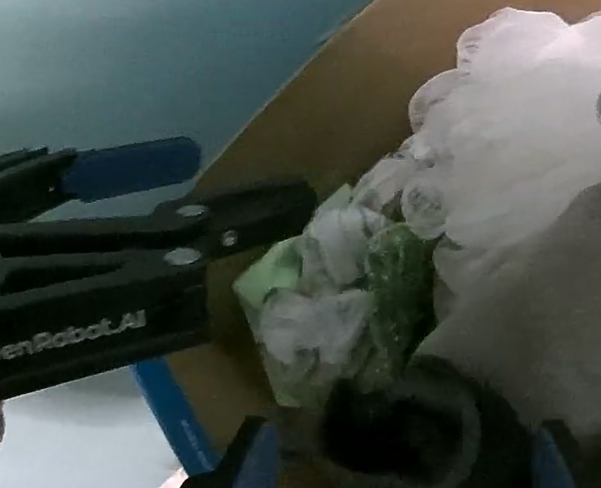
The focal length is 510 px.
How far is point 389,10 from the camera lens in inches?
9.32

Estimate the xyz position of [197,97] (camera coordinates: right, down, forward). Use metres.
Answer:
(-0.073, -0.101, 0.339)

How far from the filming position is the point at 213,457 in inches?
7.85

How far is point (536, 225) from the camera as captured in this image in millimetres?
155

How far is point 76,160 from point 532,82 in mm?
167

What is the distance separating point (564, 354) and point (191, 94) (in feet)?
0.96

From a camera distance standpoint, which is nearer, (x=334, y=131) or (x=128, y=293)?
(x=128, y=293)

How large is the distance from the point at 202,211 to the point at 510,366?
0.10 meters

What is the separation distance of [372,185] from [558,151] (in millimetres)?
95

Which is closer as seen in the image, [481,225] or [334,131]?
[481,225]

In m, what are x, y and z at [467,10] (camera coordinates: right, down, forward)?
(0.087, -0.134, 0.258)

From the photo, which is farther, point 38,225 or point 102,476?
point 102,476

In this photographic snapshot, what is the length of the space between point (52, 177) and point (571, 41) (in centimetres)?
19.2

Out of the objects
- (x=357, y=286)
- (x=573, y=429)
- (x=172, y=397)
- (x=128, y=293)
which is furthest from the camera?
(x=357, y=286)

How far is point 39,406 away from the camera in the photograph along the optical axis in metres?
0.45

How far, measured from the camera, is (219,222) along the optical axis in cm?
13.2

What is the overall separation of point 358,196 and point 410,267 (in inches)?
2.04

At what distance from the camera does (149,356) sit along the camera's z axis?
10.2 centimetres

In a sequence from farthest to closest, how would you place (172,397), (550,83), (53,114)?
(53,114) > (172,397) > (550,83)

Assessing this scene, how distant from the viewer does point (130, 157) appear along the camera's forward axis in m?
0.19

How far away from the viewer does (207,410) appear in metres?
0.23

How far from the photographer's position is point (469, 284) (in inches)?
6.95

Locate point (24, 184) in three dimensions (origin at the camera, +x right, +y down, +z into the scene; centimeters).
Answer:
(-9.5, -2.2, 15.8)
